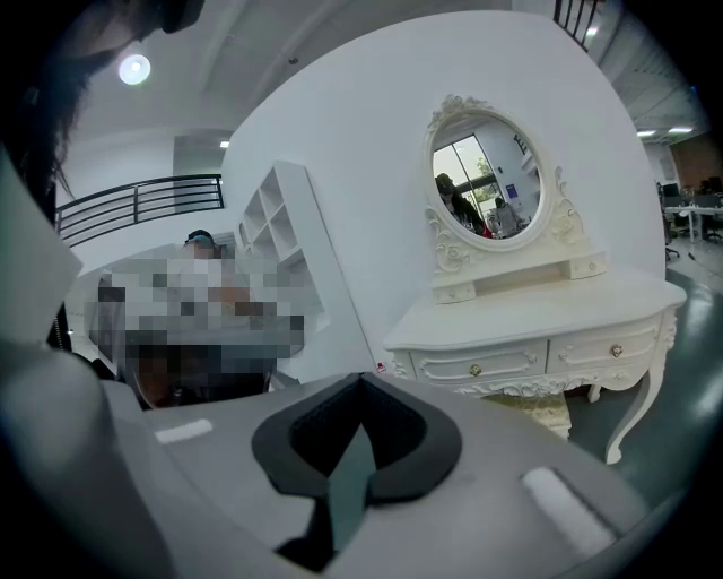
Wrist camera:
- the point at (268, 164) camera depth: 137.7 cm
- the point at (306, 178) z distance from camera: 109.8 cm
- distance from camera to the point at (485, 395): 38.5 cm
